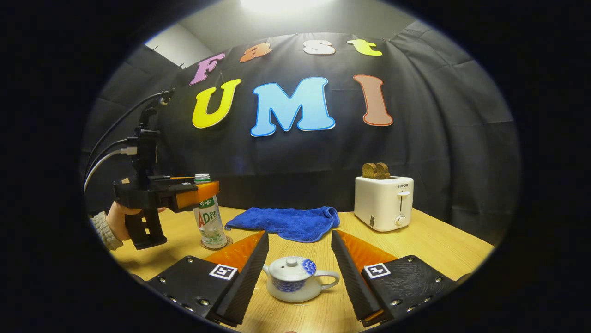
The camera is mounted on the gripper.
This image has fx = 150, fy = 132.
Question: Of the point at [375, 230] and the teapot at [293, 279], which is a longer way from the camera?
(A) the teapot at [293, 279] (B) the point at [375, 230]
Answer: (B)

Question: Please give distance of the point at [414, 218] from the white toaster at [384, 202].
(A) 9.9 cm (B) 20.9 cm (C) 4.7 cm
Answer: (B)

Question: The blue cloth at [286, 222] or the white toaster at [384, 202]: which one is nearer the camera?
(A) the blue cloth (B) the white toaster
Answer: (B)

